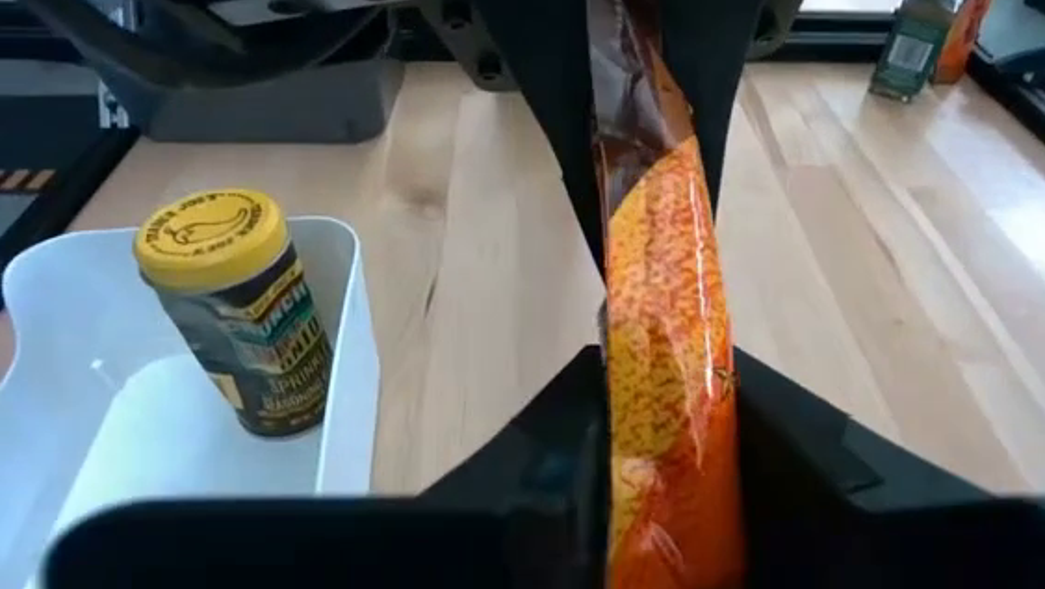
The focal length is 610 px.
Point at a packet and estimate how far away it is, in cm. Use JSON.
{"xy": [676, 534], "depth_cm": 7.2}
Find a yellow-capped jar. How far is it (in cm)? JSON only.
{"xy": [214, 253], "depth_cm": 20.7}
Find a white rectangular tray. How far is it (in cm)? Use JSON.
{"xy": [119, 430], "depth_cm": 27.7}
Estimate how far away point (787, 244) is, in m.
0.392
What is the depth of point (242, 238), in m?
0.212
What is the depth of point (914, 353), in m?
0.333
